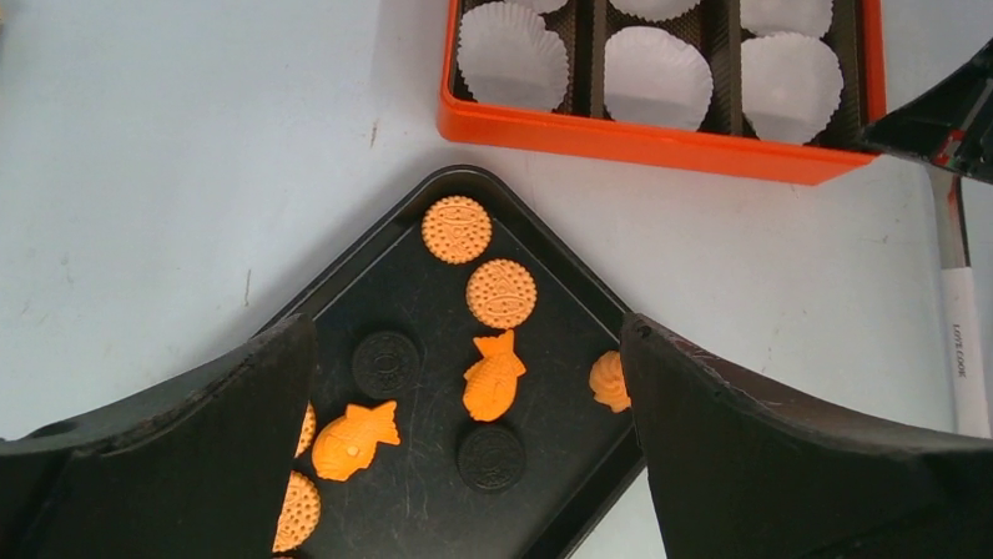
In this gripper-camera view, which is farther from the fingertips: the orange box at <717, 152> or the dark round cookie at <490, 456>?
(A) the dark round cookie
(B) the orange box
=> B
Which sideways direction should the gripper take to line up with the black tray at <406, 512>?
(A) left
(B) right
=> A
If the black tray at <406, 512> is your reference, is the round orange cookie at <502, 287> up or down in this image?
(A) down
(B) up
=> B
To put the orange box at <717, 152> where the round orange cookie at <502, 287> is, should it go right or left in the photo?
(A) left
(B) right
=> A
